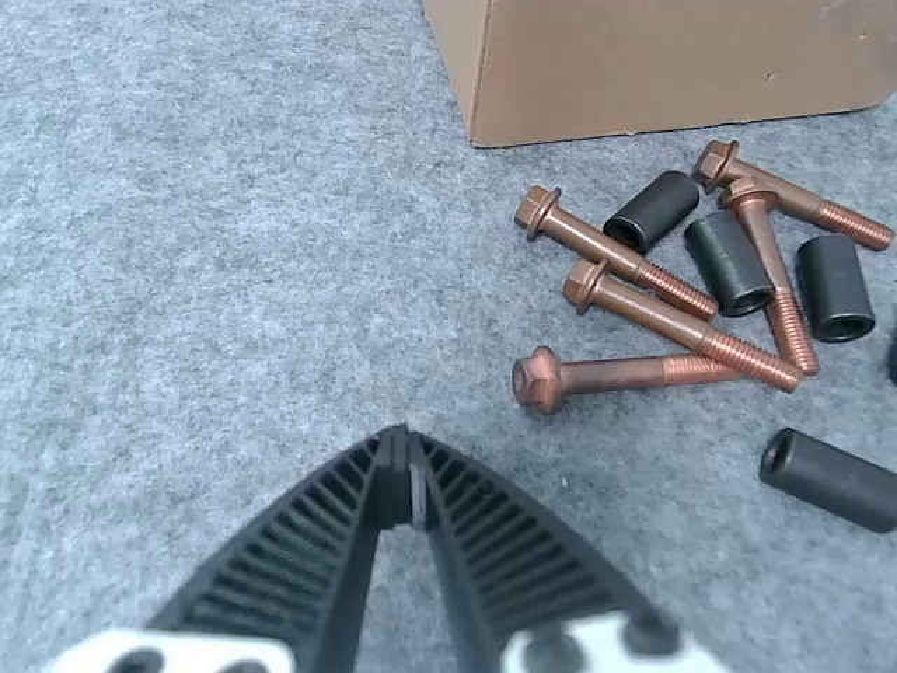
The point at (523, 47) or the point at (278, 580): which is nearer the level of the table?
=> the point at (523, 47)
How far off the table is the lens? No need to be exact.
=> roughly 18 cm
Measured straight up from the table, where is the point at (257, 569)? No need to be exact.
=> roughly 8 cm
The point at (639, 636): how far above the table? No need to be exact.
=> roughly 10 cm
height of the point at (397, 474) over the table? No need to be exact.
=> roughly 6 cm
